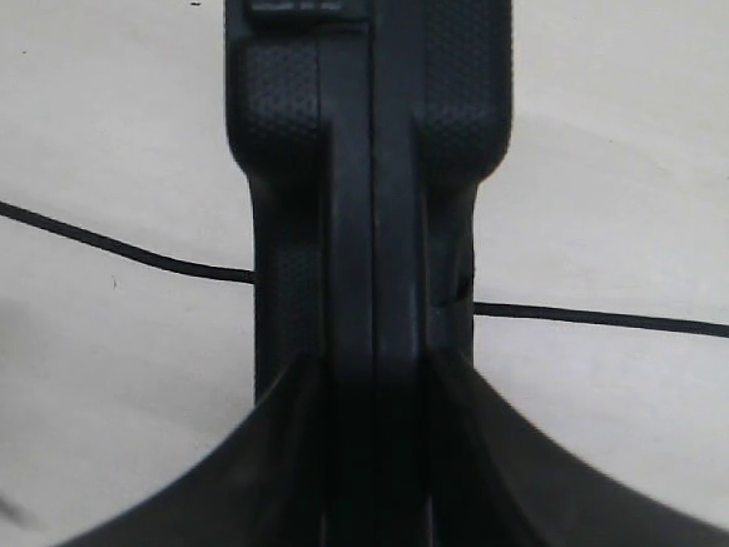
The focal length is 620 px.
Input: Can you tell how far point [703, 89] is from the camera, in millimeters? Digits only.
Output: 345
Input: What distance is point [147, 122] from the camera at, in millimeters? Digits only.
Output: 338
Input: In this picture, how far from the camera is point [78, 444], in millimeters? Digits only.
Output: 328
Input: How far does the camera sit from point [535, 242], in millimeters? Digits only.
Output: 339
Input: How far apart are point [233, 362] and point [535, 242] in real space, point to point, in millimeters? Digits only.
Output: 176
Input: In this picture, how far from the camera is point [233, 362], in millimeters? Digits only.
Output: 332
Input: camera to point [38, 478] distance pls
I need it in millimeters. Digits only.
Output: 327
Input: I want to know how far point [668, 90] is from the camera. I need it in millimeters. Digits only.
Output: 345
